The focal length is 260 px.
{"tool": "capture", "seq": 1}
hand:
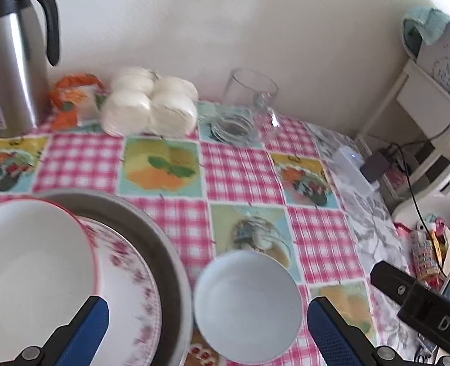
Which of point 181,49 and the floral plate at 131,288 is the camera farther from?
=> point 181,49
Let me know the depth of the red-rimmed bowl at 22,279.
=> 14.9 cm
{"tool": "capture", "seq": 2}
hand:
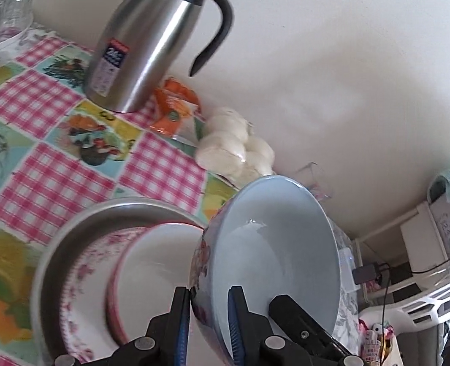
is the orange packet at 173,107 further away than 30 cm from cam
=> yep
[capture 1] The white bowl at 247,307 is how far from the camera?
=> 24.5 cm
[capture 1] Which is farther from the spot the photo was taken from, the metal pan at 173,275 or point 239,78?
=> point 239,78
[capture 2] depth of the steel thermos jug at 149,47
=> 31.8 cm
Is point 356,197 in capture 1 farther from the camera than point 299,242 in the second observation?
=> yep
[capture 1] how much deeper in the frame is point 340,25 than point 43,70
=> 12.2 cm
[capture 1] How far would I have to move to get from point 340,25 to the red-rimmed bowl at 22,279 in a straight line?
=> 65.5 cm
